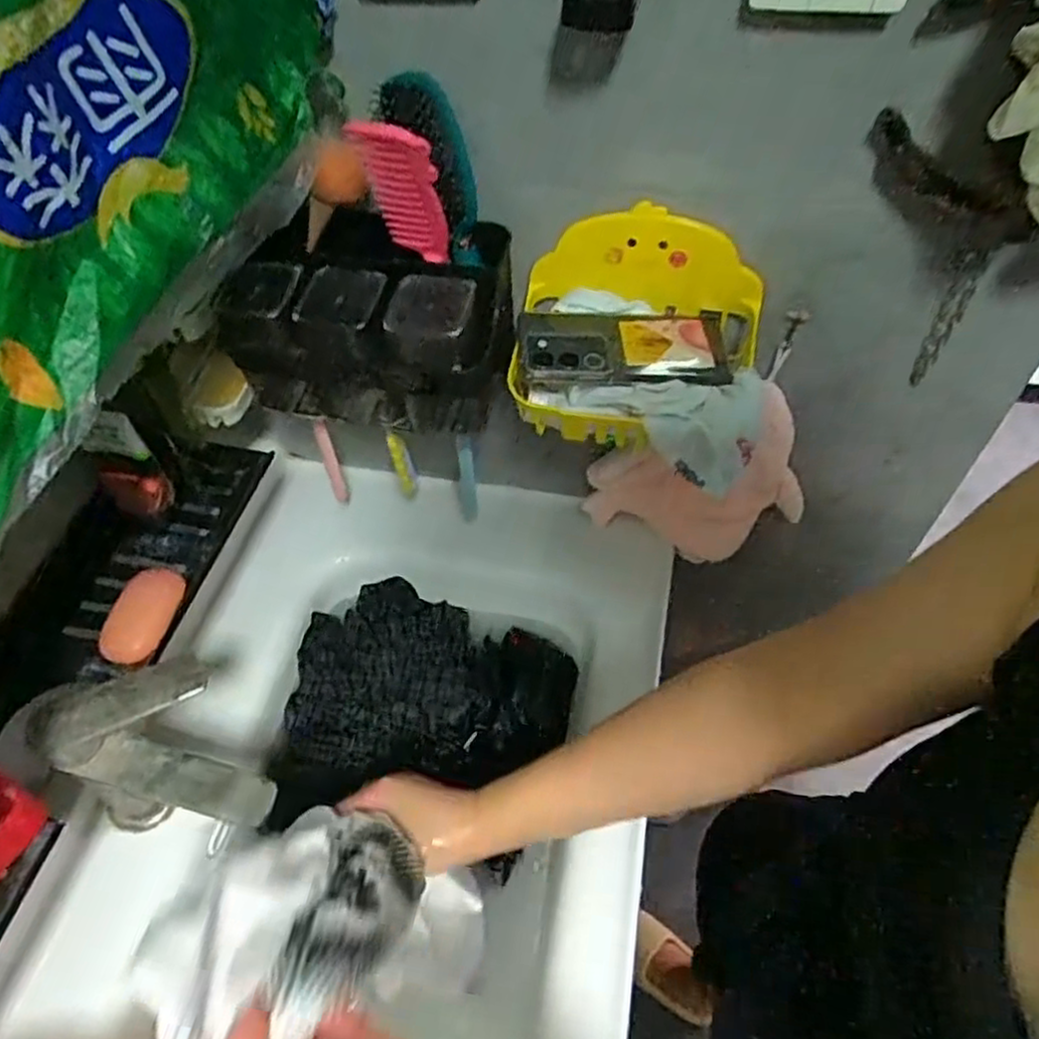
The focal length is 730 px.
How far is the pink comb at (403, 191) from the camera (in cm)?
51.1
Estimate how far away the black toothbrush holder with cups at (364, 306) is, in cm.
58.9
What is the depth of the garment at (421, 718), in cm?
73.8
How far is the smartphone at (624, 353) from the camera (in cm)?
58.3
